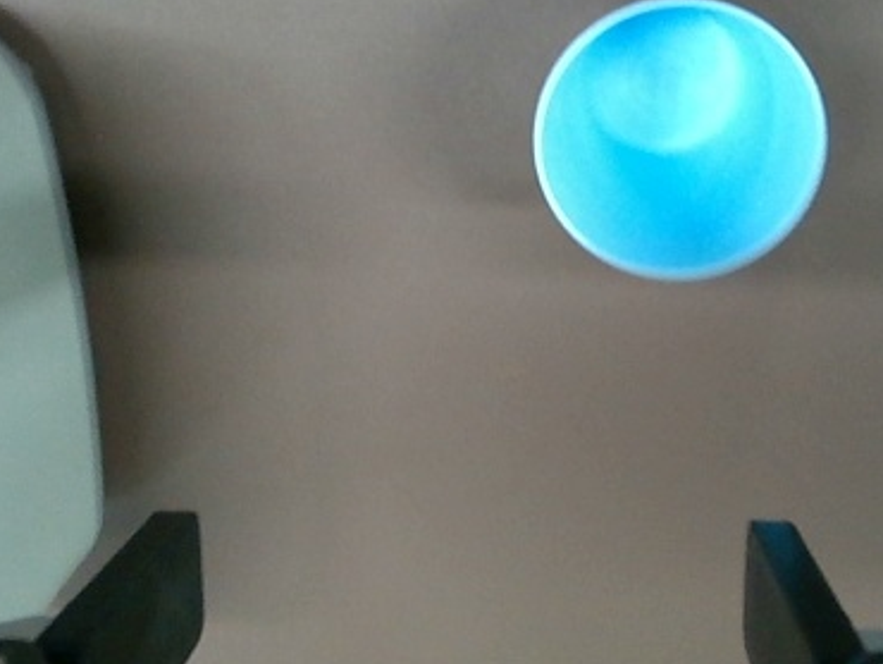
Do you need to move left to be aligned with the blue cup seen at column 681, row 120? No
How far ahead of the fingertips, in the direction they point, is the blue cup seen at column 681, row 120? The blue cup seen at column 681, row 120 is 16.8cm ahead.
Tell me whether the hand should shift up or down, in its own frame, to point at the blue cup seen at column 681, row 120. You'd move up.
